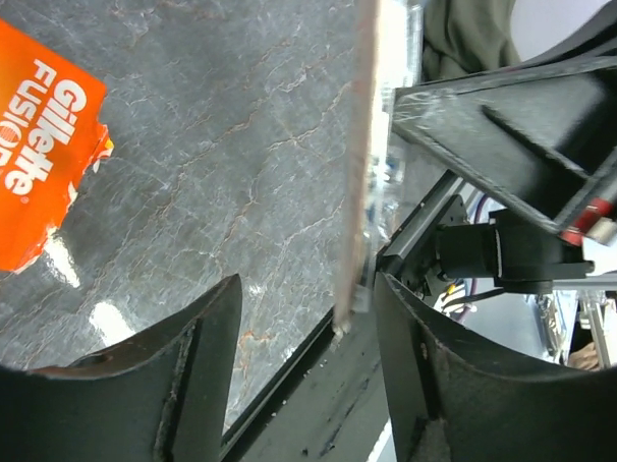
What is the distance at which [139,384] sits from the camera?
62mm

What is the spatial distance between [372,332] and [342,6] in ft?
1.056

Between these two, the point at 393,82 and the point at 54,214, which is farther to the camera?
the point at 54,214

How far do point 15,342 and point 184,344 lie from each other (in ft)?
0.483

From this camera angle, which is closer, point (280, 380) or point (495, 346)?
point (495, 346)

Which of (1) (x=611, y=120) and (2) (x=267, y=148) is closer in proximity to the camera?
(1) (x=611, y=120)

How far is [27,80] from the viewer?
176 millimetres

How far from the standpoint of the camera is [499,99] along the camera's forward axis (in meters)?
0.148

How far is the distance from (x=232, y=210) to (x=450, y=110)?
0.169 metres

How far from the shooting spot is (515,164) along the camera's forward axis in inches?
6.08

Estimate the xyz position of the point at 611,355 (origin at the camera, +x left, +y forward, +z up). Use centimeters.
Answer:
(-91.2, 117.4, -37.6)

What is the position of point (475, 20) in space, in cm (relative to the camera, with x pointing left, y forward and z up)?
(-20.2, 47.8, 25.4)

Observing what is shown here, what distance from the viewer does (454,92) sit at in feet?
0.481

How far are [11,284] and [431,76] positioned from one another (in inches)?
19.13

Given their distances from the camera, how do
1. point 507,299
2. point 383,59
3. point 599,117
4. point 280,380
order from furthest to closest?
point 507,299, point 280,380, point 599,117, point 383,59

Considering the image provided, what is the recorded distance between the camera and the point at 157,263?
0.235m

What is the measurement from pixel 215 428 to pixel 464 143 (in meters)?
0.130

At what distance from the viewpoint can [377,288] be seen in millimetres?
143

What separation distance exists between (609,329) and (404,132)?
138.6cm

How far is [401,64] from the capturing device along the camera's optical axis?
131mm

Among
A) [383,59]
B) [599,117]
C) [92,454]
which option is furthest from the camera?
[599,117]

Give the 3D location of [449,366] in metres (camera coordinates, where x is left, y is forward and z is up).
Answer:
(-0.025, 0.070, -0.024)

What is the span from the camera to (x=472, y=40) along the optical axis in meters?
0.471
